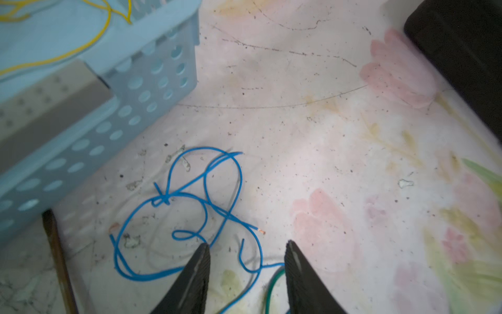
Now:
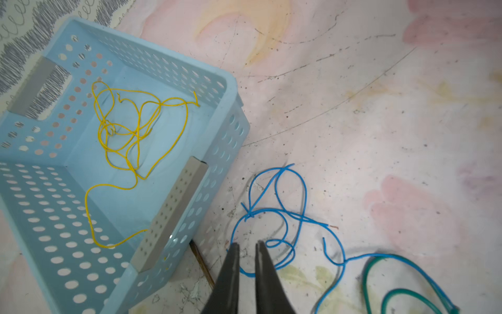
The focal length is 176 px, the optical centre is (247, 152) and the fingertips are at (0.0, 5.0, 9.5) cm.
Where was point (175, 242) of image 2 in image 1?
[5, 206]
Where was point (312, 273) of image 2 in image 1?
[218, 277]
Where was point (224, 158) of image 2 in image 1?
[145, 105]
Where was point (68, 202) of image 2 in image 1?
out of view
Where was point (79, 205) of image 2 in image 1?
out of view
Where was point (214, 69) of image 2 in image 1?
out of view
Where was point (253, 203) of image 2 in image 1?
[173, 184]
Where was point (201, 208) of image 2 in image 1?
[82, 165]
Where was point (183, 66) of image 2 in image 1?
out of view
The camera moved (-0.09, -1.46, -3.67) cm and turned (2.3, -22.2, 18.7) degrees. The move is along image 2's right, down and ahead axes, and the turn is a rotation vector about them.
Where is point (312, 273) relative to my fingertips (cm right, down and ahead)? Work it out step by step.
Match in image 1: (218, 277)
Lens distortion: small, but non-square pixels can throw off triangulation
Depth by eye: about 15.8 cm
Right of the camera: about 5.9 cm
Down from the camera: about 10.1 cm
From the fingertips = (right, down, depth) - fingertips = (5.9, 10.1, 15.8) - (0.0, 5.0, 9.5) = (5.9, 5.1, 6.3) cm
Between the fingers? no
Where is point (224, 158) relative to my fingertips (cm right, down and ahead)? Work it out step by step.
Match in image 1: (145, 105)
Lens distortion: small, but non-square pixels can throw off triangulation
Depth by eye: about 17.6 cm
Right of the camera = (x - centre x) * depth / focal length = (224 - 247) * 17.6 / 176 = -2.3 cm
Down from the camera = (y - centre y) * depth / focal length = (158 - 152) * 17.6 / 176 = 0.6 cm
From the fingertips = (right, down, depth) - fingertips = (-2.3, 0.6, 17.6) - (0.0, 5.0, 9.5) = (-2.3, -4.4, 8.1) cm
Between the fingers? no
